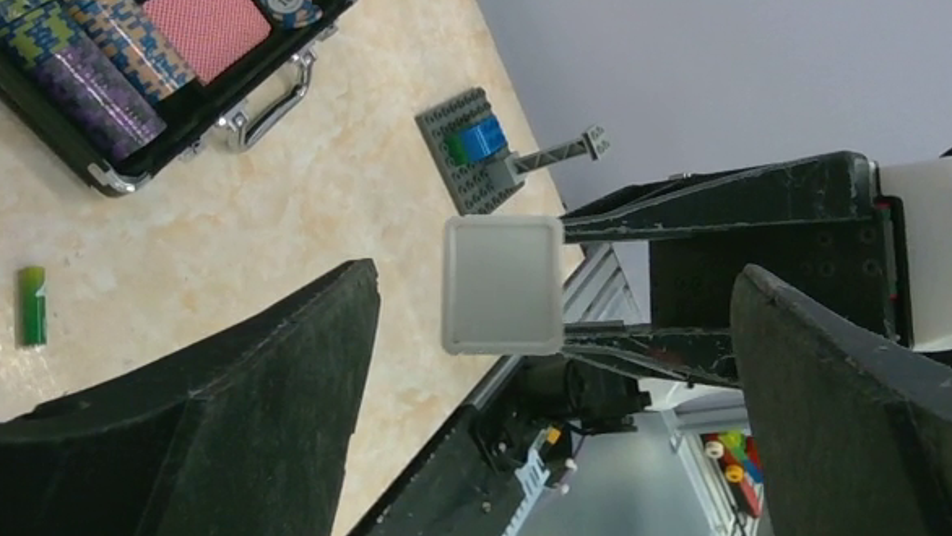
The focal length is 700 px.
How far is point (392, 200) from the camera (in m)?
0.65
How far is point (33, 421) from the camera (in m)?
0.07
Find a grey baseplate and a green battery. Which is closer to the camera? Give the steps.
Grey baseplate: at (467, 182), depth ≈ 74.6 cm
Green battery: at (33, 306), depth ≈ 38.1 cm
Comparison: 38.1 < 74.6
Closer: green battery
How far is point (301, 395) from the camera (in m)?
0.10
